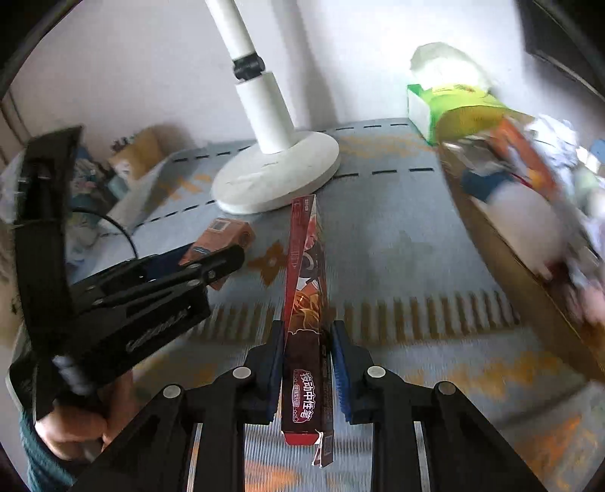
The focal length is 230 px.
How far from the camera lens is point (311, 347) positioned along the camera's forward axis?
97 mm

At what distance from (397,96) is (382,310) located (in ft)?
0.907

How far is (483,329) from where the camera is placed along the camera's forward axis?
0.103 m

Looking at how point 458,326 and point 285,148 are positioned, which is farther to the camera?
point 285,148

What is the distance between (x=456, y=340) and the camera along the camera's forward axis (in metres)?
0.106

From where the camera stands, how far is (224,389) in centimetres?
6.6

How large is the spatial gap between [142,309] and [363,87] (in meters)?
0.325

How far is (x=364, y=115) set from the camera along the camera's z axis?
0.266 m

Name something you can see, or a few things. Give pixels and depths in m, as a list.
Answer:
- pink carton [223, 235]: 0.162 m

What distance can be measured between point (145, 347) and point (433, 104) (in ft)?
0.998

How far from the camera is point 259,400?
0.068 meters

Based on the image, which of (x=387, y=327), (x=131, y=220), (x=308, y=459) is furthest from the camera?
(x=131, y=220)

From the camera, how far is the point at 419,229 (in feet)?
0.508

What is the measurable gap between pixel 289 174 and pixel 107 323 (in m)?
0.192

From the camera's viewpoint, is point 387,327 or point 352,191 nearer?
point 387,327

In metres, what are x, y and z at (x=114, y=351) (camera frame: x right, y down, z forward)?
(-0.077, 0.035, 0.067)

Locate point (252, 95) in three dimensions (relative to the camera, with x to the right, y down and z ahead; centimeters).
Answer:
(-5.4, -17.5, 19.1)

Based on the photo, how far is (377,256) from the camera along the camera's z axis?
0.498 feet
